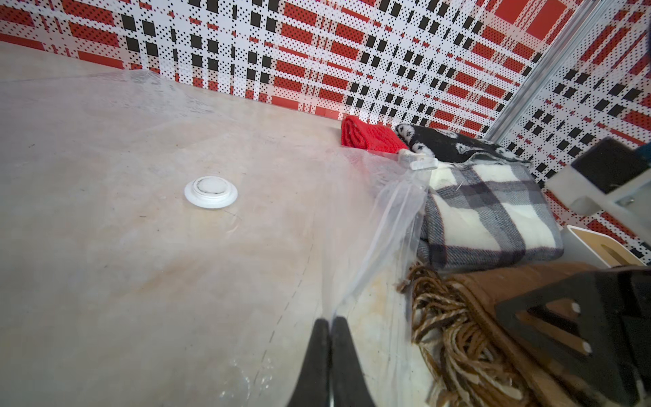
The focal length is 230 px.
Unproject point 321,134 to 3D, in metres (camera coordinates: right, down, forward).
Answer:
(-0.013, -0.134, 0.493)

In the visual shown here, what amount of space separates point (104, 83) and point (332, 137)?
1.325 feet

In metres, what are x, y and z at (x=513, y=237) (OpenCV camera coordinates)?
(0.265, 0.048, 0.325)

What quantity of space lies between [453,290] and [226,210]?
0.27 m

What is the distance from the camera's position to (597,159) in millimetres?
162

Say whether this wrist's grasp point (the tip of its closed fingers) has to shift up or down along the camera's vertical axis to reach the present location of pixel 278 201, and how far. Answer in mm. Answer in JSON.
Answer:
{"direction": "up", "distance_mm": 49}

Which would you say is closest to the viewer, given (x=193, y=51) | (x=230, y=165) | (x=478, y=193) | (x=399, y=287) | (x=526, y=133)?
(x=399, y=287)

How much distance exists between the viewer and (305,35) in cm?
50.5

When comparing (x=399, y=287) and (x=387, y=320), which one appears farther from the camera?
(x=399, y=287)

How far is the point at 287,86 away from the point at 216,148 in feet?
0.99

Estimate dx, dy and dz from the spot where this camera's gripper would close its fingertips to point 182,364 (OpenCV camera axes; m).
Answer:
(-0.100, 0.055, 0.062)

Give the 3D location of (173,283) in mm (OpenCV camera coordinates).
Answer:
(-130, 65, 192)

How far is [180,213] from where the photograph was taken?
24.2cm

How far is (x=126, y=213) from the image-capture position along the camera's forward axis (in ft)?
0.73

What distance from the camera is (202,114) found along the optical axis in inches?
15.81

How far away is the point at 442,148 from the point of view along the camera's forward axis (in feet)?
1.61

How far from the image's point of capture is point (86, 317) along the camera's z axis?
0.522 ft

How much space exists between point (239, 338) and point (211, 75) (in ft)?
1.74

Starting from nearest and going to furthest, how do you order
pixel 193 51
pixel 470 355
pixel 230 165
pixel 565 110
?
pixel 470 355 < pixel 230 165 < pixel 193 51 < pixel 565 110

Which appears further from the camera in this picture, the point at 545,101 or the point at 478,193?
the point at 545,101

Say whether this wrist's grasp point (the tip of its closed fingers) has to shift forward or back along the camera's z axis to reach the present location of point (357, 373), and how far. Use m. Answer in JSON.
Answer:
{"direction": "back", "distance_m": 0.029}

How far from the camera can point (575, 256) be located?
0.37 m

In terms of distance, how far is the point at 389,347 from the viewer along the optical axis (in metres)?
0.21

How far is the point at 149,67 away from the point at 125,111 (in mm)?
197

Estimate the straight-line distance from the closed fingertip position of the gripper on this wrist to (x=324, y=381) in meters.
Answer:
0.03

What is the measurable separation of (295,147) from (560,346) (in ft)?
1.28

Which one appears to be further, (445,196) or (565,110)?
(565,110)
